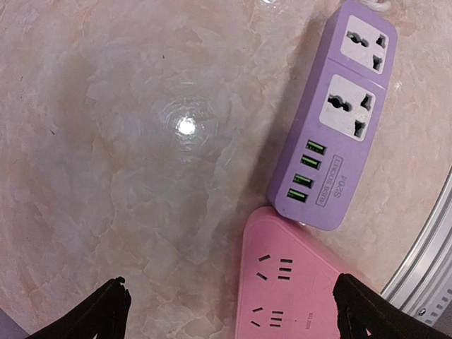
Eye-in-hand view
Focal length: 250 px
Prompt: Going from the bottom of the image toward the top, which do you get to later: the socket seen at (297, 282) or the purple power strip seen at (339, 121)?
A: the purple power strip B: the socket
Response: A

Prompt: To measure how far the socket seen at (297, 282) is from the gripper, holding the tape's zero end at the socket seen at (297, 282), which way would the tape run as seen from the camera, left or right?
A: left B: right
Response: A

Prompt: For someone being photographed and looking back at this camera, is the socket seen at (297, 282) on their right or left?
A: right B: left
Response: B

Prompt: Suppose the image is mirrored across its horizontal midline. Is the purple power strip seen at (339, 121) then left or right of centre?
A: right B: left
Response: A

